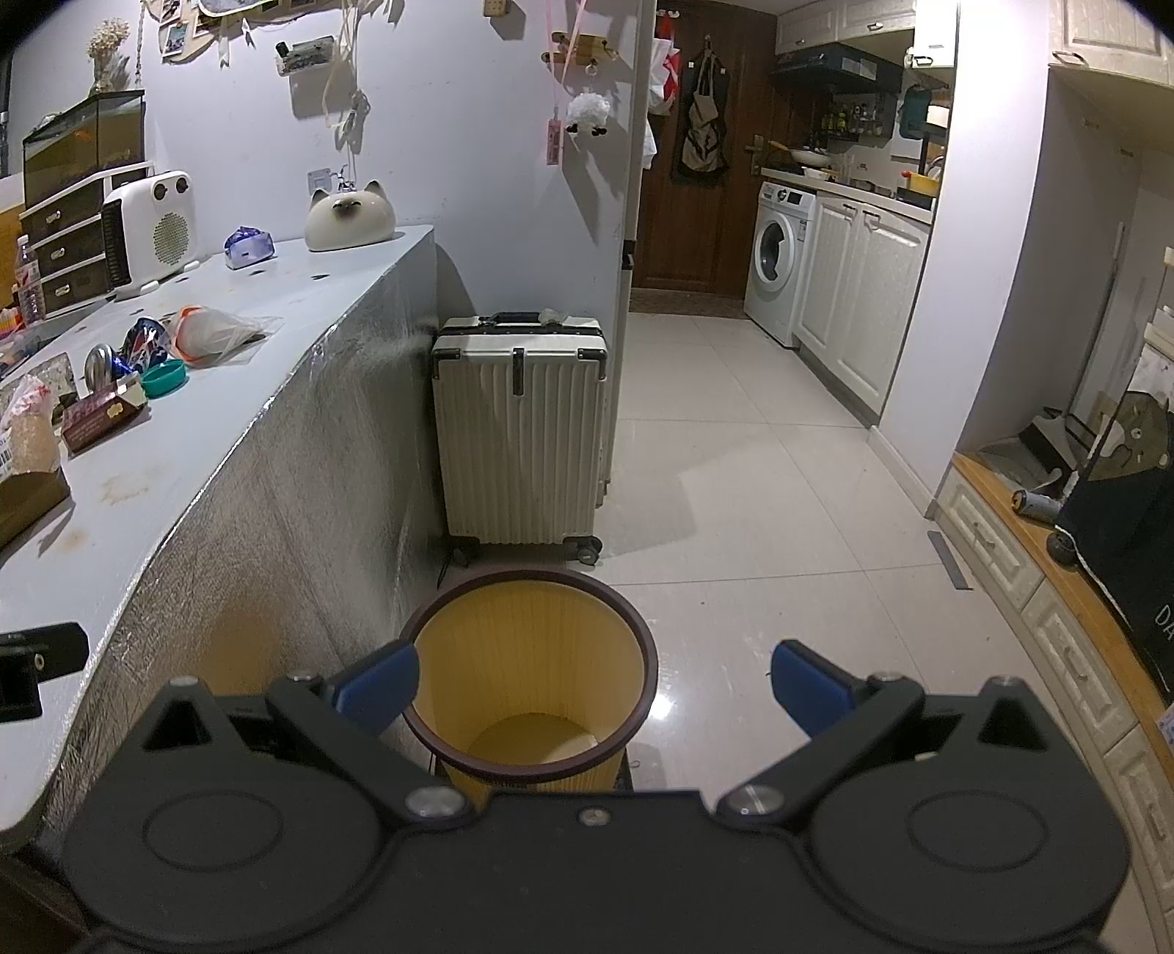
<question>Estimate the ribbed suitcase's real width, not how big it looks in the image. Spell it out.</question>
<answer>Thirty-four centimetres</answer>
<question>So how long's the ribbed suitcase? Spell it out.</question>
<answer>Fifty-two centimetres</answer>
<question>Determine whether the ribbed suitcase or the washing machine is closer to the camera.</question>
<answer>The ribbed suitcase</answer>
